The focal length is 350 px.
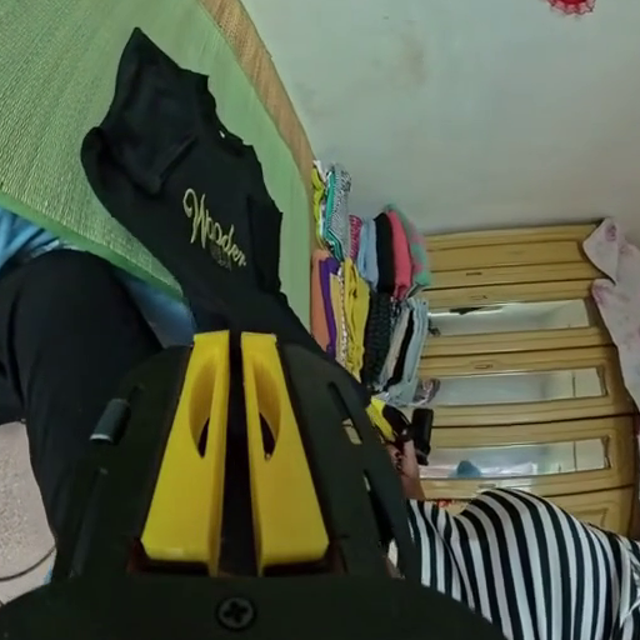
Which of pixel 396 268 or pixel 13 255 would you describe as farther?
pixel 396 268

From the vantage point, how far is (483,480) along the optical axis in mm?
1897

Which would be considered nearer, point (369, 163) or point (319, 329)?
point (319, 329)

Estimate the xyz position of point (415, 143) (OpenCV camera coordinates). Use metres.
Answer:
(0.522, -0.898, 1.701)

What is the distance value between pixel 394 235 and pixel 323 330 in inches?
36.64

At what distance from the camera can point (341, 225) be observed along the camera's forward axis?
1.639 metres

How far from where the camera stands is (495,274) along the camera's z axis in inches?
87.55

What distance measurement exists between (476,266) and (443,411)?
95.5 cm

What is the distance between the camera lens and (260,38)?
1.124m

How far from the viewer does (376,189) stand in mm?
2036

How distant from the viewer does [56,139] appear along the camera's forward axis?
12.68 inches

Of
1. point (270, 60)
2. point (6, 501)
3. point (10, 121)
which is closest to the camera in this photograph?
point (10, 121)

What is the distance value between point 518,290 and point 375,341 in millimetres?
1147

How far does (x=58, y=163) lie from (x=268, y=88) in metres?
1.055

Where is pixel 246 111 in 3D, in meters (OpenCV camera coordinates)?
(-0.187, -0.618, 0.932)

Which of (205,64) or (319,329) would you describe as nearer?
(205,64)

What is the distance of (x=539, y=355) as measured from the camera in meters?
2.037

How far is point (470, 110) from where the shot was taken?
4.864ft

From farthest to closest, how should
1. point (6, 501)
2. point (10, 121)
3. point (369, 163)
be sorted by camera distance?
1. point (369, 163)
2. point (6, 501)
3. point (10, 121)

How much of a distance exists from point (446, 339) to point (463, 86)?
142.5 centimetres

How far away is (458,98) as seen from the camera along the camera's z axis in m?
1.419

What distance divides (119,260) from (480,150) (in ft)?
6.341

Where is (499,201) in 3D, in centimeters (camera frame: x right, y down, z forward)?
(117.8, -75.5, 211.6)
